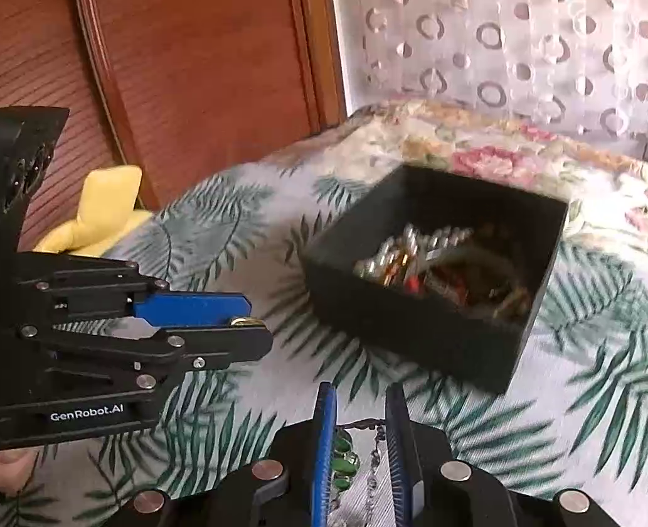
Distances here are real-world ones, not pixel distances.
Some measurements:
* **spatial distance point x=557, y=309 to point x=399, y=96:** 2.110 m
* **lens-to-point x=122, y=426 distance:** 0.102 m
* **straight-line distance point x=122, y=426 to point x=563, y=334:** 0.231 m
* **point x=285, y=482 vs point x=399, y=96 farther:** point x=399, y=96
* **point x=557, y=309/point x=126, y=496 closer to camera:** point x=126, y=496
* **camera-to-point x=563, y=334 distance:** 0.199 m
